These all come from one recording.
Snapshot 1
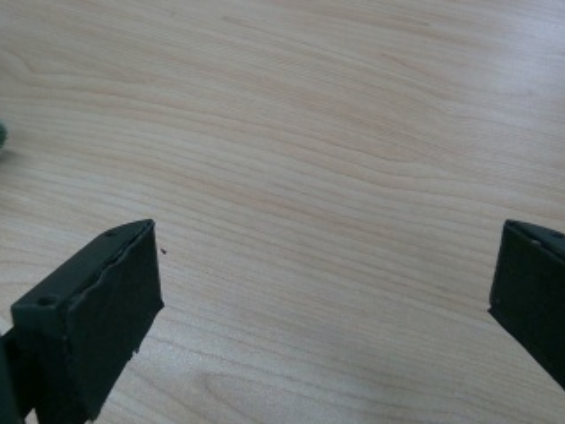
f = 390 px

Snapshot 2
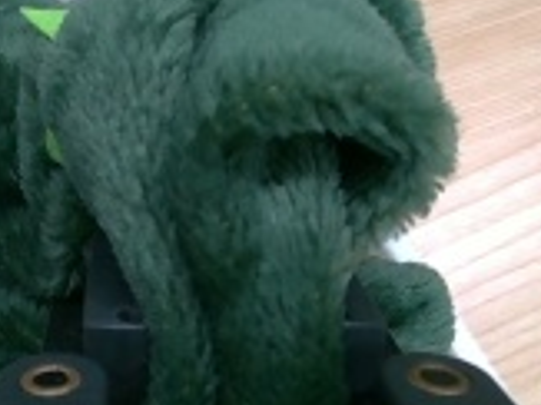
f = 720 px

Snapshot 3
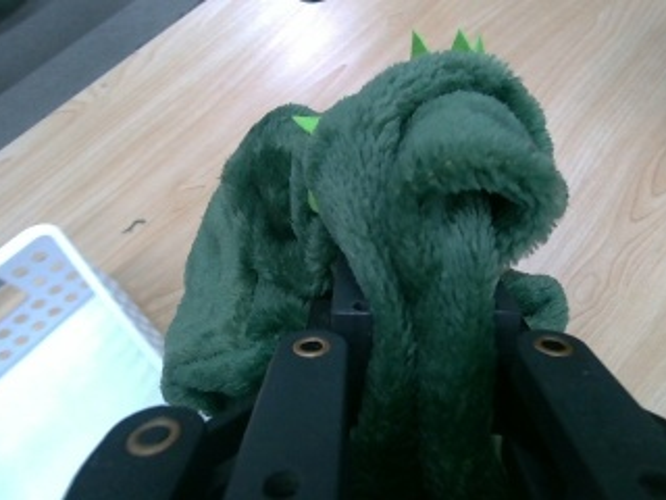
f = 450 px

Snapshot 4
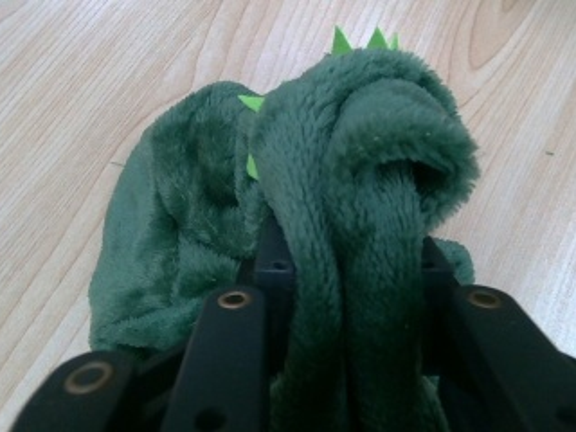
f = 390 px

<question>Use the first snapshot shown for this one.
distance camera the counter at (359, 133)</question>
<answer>About 8 in</answer>
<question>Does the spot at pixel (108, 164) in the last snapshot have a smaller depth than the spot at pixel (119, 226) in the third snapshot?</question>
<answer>Yes</answer>
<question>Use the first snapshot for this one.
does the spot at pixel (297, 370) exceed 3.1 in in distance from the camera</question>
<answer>Yes</answer>
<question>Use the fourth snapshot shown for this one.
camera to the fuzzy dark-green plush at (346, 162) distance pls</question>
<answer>About 3 in</answer>
